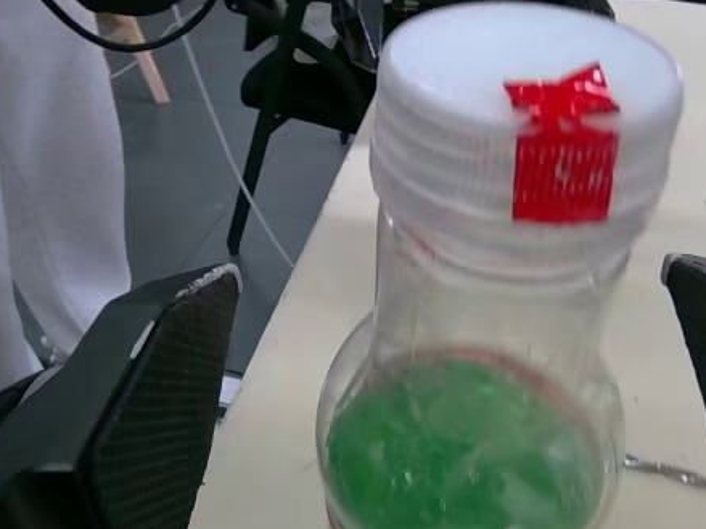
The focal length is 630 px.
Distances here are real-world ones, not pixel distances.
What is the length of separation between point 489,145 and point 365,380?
66 mm

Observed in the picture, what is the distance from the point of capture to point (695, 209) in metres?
0.356

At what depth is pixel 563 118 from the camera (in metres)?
0.063

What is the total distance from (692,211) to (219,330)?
0.342 metres

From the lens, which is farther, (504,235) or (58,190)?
(58,190)

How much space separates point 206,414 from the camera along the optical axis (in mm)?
87

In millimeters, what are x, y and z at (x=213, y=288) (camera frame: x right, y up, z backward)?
(-20, -3, -92)

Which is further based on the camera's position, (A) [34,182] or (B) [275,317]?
(A) [34,182]

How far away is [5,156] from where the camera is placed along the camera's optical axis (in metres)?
0.814

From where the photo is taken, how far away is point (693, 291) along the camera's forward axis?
0.300ft

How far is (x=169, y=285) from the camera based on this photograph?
3.42 inches

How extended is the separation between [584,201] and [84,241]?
38.25 inches

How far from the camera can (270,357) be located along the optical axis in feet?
0.916

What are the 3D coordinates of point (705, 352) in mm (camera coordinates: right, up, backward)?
(52, -13, -90)

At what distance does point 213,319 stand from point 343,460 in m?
0.047

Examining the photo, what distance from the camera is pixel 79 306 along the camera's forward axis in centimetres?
99.9

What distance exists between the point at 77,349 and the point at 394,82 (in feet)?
0.148

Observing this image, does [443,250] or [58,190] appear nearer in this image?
[443,250]

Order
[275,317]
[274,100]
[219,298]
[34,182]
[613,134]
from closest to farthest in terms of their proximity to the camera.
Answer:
[613,134] → [219,298] → [275,317] → [34,182] → [274,100]

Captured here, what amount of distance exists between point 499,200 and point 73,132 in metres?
0.887

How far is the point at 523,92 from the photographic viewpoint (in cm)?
6.6

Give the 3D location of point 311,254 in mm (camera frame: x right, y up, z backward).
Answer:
(-21, 5, -327)

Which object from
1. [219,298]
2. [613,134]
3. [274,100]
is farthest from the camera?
[274,100]
